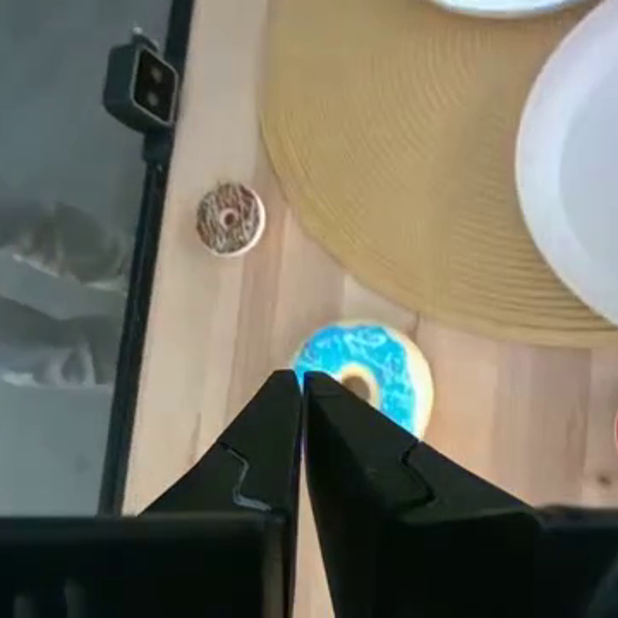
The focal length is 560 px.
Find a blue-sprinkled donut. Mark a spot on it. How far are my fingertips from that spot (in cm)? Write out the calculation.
Where the fingertips would meet: pixel (311, 404), depth ≈ 10.9 cm
Blue-sprinkled donut: pixel (356, 351), depth ≈ 30.3 cm
Ahead = object depth - fingertip depth = 30.3 - 10.9 = 19.4 cm
Right of the fingertips ≈ 4.3 cm
Down from the fingertips ≈ 0.4 cm
Total distance = sqrt(ahead^2 + right^2 + down^2) = sqrt(19.4^2 + 4.3^2 + 0.4^2) = 19.9 cm
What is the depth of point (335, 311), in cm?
34.2
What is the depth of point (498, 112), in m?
0.32
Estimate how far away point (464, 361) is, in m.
0.31
